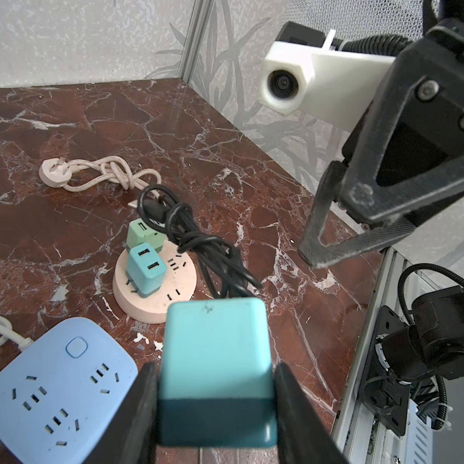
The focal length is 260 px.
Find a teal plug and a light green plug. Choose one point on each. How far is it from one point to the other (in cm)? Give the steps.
Teal plug: pixel (217, 392), depth ~ 8.3 cm
Light green plug: pixel (140, 236), depth ~ 29.3 cm
Difference in the image plane ~ 10.0 cm
Depth difference = 29.3 - 8.3 = 21.0 cm
Total distance = sqrt(difference in the image plane**2 + depth difference**2) = sqrt(10.0**2 + 21.0**2) = 23.3 cm
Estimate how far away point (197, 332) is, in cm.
9.4
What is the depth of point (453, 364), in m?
0.316
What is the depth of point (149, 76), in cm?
71.8
